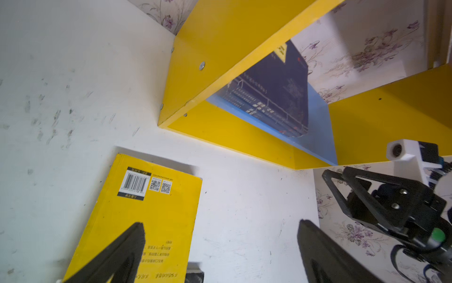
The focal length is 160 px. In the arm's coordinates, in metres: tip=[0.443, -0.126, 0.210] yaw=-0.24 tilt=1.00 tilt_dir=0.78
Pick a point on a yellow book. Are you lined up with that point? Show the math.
Yellow book: pixel (149, 193)
Spot straight below the gripper: (140, 212)
Gap right in the picture ~ 0.010 m
Gap up in the picture ~ 0.024 m
Picture right, in the arm's axes = (cos(yaw), sin(yaw)) = (cos(-0.24), sin(-0.24)) = (0.971, -0.238)
Picture up, in the arm's axes = (-sin(yaw), cos(yaw)) = (0.238, 0.971)
Move = gap right * picture right + gap up * picture up = 0.010 * (0.971, -0.238) + 0.024 * (0.238, 0.971) = (0.015, 0.021) m
Target = tip + move = (0.443, -0.126) + (0.015, 0.021) = (0.458, -0.105) m
Distance to move = sqrt(0.015**2 + 0.021**2) = 0.026 m
Lined up (within 0.02 m)? 0.026 >= 0.02, so no
